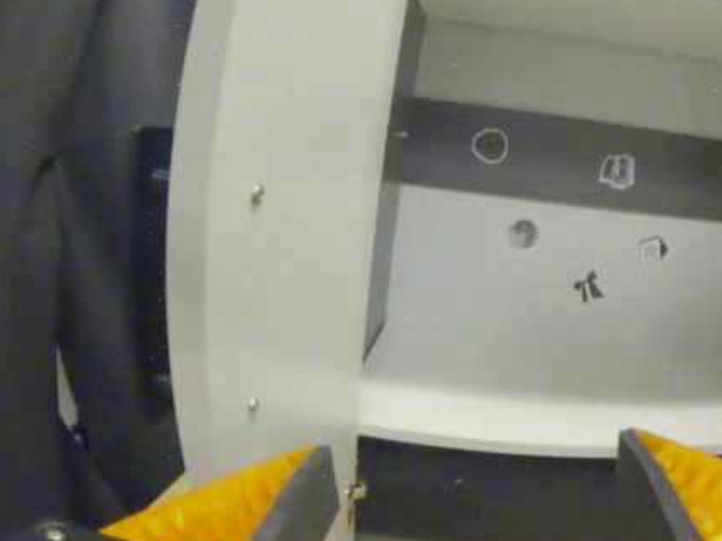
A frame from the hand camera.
Check: pixel (594, 287) nearer than 1000 mm to camera? Answer: Yes.
Is pixel (390, 12) less than 600 mm away from where the picture was taken? Answer: Yes.
the depth at pixel (639, 33)? Answer: 497 mm.
how far between pixel (639, 33) and pixel (581, 381) Answer: 462 mm.
Pick the farther one: pixel (509, 168) or pixel (183, 396). Answer: Pixel (509, 168).
Estimate the camera's range to pixel (651, 198). Answer: 616 mm.
How far away from the viewer does pixel (581, 381) sit? Answer: 583 mm.
